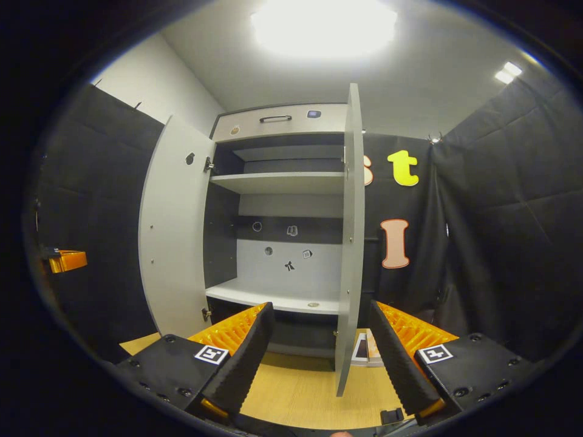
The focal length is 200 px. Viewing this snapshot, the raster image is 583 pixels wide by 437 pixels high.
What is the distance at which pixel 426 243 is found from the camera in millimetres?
943

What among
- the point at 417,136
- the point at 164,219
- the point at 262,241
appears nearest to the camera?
the point at 164,219

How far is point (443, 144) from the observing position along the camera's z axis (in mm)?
850

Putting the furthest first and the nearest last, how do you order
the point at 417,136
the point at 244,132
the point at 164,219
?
the point at 417,136
the point at 244,132
the point at 164,219

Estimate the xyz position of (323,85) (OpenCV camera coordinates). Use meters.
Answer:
(0.223, -1.372, 1.363)

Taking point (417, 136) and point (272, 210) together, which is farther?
point (417, 136)

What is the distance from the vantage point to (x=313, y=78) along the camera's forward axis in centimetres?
128.4

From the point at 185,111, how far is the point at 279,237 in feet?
5.555

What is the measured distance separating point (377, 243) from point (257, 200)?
2.348 feet

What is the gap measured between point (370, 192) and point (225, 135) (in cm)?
87.7

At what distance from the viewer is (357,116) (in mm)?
286

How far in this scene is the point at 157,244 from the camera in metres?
0.438

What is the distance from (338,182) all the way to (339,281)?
1.544 ft

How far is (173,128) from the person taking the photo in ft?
1.449

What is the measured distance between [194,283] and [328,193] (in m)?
0.644

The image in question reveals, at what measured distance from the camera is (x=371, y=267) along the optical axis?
3.370 feet

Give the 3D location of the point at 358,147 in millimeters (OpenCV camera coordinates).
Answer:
(102, -128, 275)

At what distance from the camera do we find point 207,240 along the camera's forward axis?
0.671m

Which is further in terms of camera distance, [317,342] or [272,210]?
[272,210]

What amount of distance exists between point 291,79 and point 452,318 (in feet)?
7.662

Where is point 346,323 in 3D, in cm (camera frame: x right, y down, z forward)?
(8.5, 20.0, 27.4)

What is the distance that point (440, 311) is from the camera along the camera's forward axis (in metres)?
0.763

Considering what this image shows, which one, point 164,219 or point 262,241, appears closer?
point 164,219
